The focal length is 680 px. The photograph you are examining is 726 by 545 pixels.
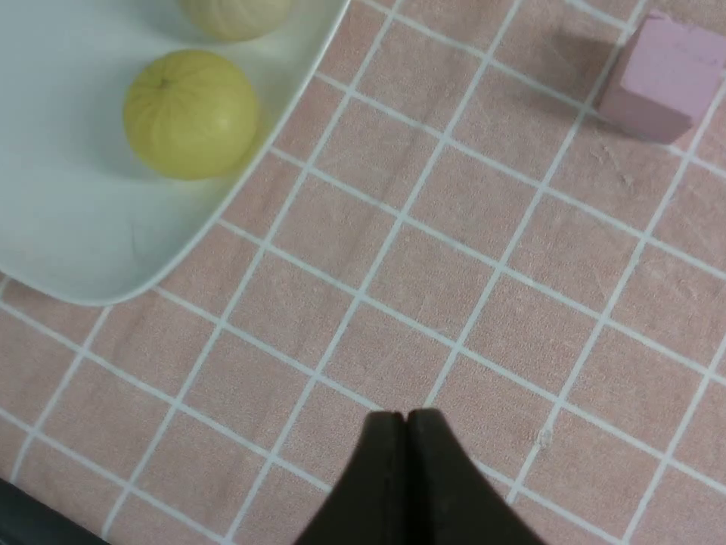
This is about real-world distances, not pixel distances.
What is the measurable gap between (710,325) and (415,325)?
12.3 cm

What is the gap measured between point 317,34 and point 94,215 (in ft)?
0.41

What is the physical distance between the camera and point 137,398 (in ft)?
1.00

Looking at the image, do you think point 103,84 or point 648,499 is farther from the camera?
point 103,84

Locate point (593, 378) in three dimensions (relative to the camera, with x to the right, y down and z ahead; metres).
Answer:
(0.097, 0.045, 0.287)

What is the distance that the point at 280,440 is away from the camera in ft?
0.97

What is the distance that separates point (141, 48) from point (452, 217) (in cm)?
16.1

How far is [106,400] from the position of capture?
0.30m

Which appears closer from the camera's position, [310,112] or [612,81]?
[612,81]

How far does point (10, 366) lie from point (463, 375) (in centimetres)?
20.3

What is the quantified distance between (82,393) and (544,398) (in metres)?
0.20

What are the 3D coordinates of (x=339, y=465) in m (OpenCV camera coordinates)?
(-0.010, 0.083, 0.292)

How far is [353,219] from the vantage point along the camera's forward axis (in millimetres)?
305

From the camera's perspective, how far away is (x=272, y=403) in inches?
11.72

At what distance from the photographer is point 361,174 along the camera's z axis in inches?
12.13

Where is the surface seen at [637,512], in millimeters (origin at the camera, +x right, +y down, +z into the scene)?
(112, 98, 278)

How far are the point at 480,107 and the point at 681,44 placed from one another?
0.08 m

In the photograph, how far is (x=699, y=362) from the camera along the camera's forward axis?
11.17 inches

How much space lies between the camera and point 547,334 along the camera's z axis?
0.29m

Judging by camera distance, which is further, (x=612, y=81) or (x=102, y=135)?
(x=102, y=135)

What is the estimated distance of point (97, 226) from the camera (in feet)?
1.00
